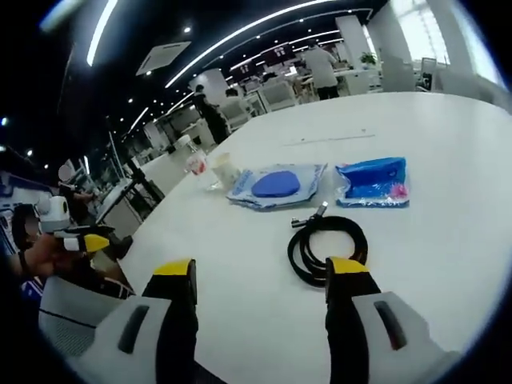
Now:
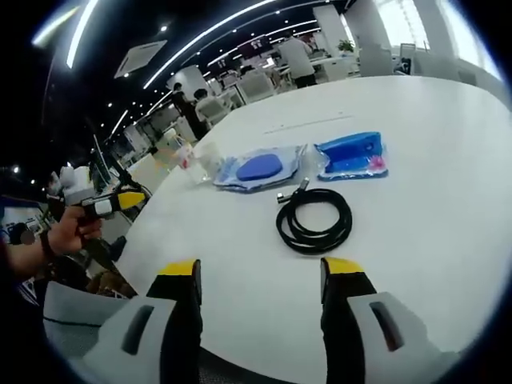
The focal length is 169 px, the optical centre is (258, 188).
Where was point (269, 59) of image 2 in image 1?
[292, 67]
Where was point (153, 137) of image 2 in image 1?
[172, 136]
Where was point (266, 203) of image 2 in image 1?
[280, 225]
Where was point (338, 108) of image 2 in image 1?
[361, 125]
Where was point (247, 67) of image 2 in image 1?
[270, 74]
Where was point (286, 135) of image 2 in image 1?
[306, 151]
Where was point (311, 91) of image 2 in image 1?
[333, 104]
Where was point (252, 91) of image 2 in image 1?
[273, 99]
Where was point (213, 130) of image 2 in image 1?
[230, 139]
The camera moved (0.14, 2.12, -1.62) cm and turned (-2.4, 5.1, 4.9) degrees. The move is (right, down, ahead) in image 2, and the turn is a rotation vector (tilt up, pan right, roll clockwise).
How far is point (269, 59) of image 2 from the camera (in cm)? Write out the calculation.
Match in image 1: (292, 67)
Lens distortion: too large to triangulate
Depth by eye ~ 244.0 cm
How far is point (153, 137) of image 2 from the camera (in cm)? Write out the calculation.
Match in image 1: (172, 136)
Lens distortion: too large to triangulate
Depth by eye ~ 466.3 cm
